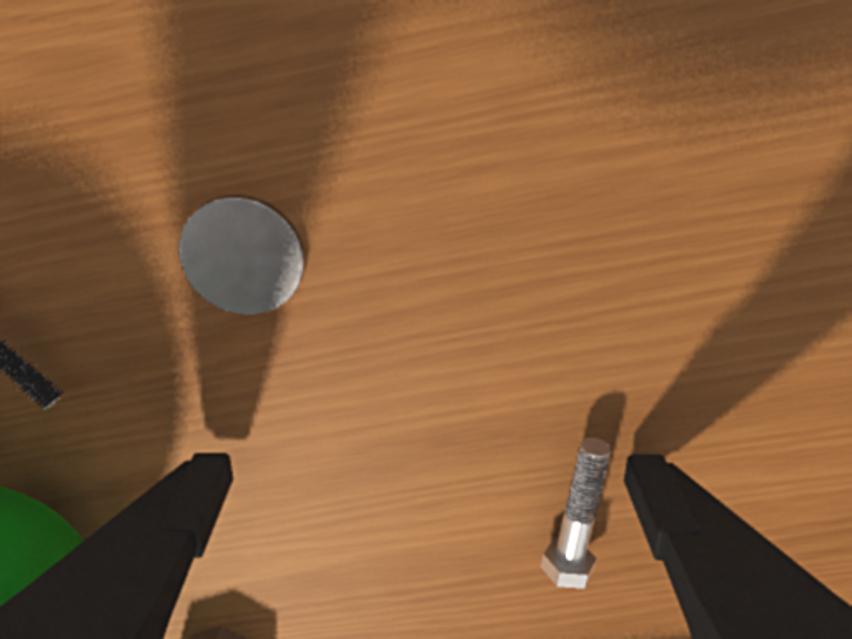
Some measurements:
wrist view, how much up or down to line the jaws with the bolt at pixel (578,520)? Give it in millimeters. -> down: 9 millimetres
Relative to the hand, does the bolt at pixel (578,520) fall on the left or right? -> right
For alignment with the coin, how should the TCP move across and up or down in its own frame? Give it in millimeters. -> left: 31 millimetres and up: 42 millimetres
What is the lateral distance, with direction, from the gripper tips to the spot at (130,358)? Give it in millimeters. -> left: 55 millimetres
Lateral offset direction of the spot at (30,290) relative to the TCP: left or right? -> left
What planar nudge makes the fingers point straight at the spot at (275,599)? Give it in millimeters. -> left: 34 millimetres and down: 41 millimetres
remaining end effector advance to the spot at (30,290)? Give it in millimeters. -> around 5 millimetres
